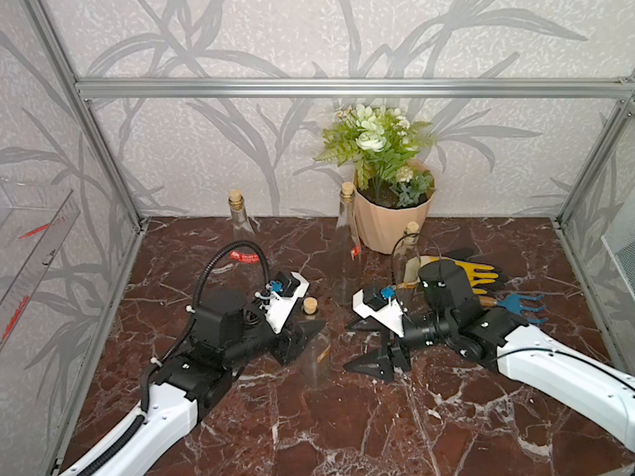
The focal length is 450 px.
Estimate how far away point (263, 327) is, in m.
0.685
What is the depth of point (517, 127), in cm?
106.8
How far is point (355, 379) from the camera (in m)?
0.937
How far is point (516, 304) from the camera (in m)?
1.056
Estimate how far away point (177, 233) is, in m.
1.212
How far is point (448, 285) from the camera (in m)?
0.627
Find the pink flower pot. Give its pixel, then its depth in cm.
(381, 228), 105.7 cm
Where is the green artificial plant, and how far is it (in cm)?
(384, 146), 96.4 cm
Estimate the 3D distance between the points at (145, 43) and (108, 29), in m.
0.070
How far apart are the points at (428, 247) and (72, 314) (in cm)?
85.4
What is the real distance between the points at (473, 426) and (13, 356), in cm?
86.6
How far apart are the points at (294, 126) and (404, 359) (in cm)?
63.7
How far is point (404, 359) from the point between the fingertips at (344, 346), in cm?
11.1
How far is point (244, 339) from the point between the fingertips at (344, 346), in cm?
17.2
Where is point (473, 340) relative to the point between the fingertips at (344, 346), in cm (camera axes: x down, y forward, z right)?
-3.7, -13.9, 17.0
